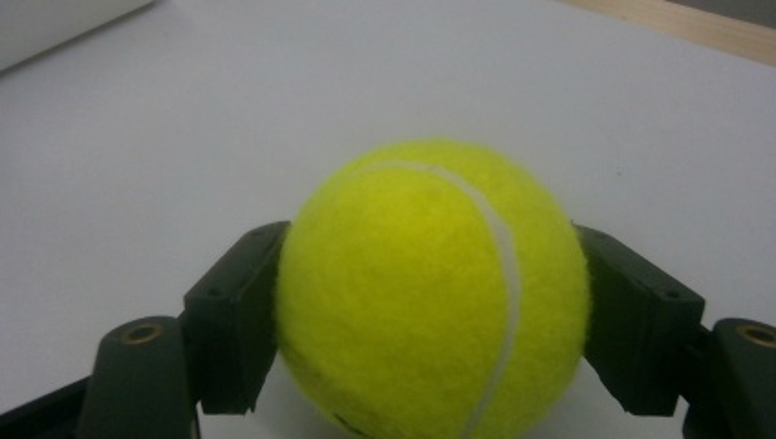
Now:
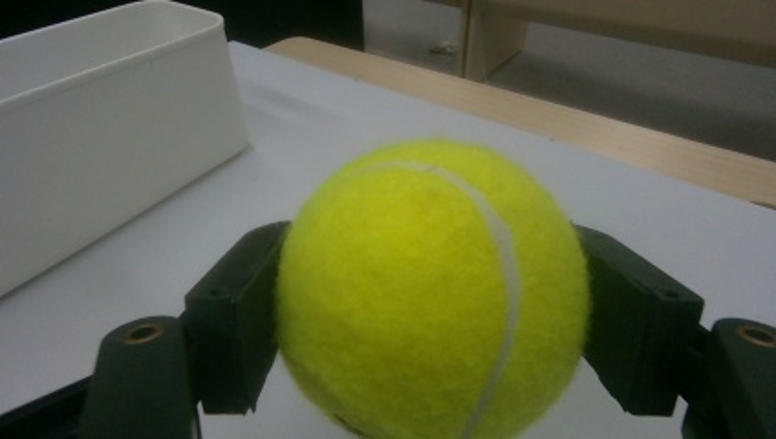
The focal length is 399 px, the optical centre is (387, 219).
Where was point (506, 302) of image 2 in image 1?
on the gripper
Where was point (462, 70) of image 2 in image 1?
out of view
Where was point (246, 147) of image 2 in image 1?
[160, 0]
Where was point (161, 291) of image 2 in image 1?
[27, 161]
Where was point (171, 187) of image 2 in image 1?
[49, 37]
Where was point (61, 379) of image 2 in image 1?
out of view
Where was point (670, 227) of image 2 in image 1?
[686, 94]
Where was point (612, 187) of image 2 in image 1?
[617, 50]
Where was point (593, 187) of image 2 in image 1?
[594, 50]
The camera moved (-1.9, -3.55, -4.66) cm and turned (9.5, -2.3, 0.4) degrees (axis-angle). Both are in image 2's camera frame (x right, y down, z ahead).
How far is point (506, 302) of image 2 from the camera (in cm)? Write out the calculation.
Match in image 1: it moves with the camera, so can't triangulate
Estimated depth ≈ 5.7 cm
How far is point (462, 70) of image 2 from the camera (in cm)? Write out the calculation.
Match in image 1: out of view, so can't triangulate
Estimated depth ≈ 169.4 cm
